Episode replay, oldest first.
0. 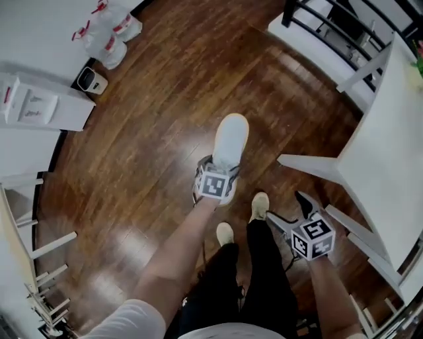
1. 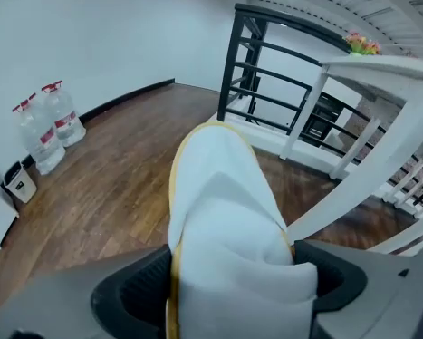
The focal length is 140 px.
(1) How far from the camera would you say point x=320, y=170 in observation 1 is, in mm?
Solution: 1057mm.
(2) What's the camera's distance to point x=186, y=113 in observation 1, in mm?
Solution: 1577mm.
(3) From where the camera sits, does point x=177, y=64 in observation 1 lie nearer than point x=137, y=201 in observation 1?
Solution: No.
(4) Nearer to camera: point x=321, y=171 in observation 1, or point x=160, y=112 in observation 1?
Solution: Point x=321, y=171 in observation 1.
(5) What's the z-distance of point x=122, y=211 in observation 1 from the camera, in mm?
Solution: 690mm.
